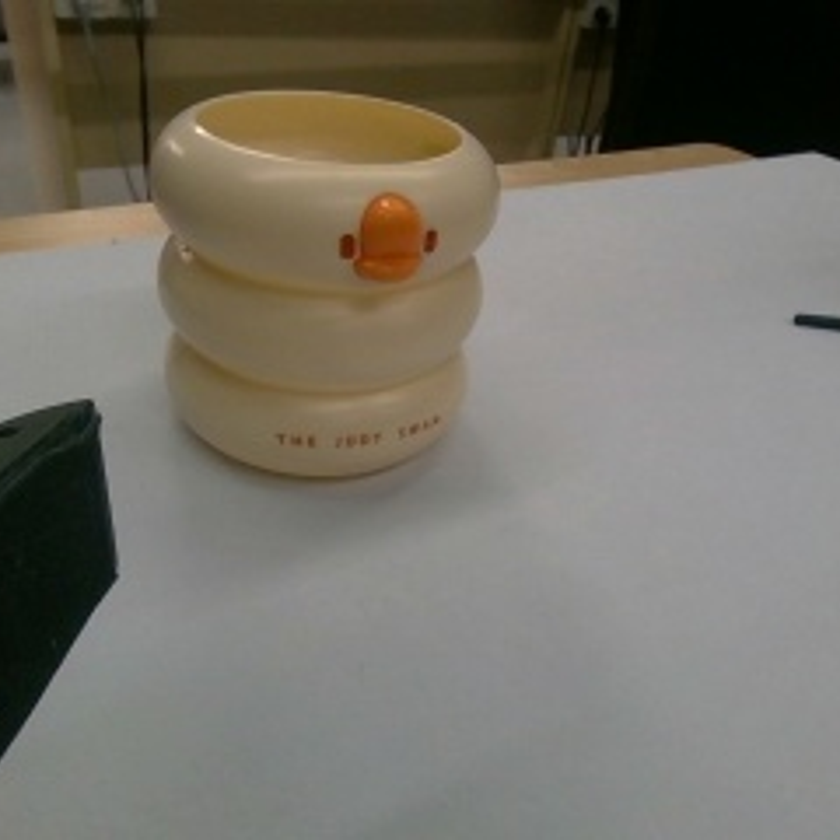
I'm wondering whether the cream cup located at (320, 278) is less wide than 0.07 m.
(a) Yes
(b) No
(b) No
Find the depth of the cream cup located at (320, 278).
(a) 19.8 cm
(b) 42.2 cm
(a) 19.8 cm
